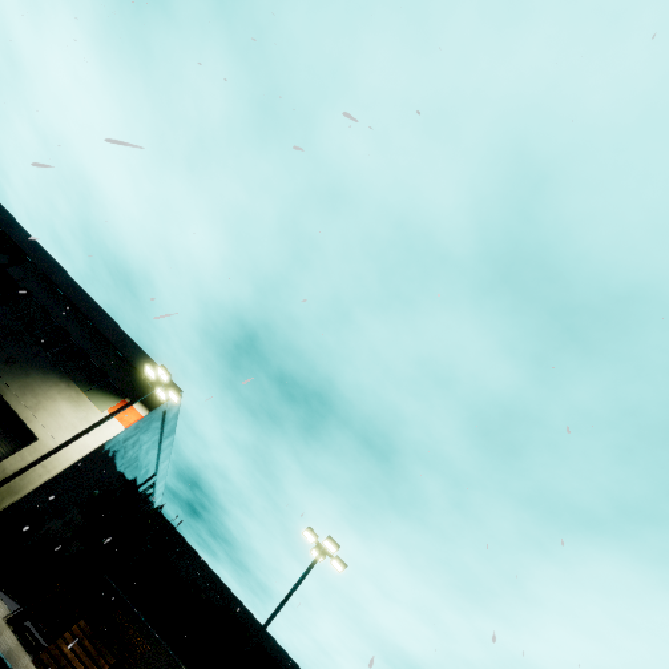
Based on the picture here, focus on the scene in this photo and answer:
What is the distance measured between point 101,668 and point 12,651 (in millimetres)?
3800

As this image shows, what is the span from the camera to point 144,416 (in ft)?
71.0

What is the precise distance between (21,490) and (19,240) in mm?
15358

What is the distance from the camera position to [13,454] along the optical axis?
18.6m

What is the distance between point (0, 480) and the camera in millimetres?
17803

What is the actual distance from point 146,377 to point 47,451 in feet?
18.5

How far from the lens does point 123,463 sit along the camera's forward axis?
24356mm

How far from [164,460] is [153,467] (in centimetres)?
93

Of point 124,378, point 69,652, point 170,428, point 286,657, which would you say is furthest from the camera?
point 286,657

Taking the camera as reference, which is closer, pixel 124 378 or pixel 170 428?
pixel 124 378

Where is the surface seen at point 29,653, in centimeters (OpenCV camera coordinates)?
(-1100, 1151, 1468)

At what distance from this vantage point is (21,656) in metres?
13.0

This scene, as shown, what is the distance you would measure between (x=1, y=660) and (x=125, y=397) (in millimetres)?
13115

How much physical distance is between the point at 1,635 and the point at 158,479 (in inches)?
753

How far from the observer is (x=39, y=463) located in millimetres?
17209

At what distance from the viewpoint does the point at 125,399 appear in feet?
72.0

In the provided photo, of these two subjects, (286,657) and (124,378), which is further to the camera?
(286,657)

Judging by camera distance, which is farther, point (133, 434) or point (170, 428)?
point (170, 428)

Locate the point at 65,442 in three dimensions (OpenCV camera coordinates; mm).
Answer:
(-11649, 4735, 17930)

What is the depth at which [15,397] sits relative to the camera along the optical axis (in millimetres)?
20054

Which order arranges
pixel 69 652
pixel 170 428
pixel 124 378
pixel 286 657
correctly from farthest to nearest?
pixel 286 657 > pixel 170 428 > pixel 124 378 > pixel 69 652

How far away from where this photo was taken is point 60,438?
1967 cm

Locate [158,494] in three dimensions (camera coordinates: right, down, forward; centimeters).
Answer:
(-1461, 1327, 3418)
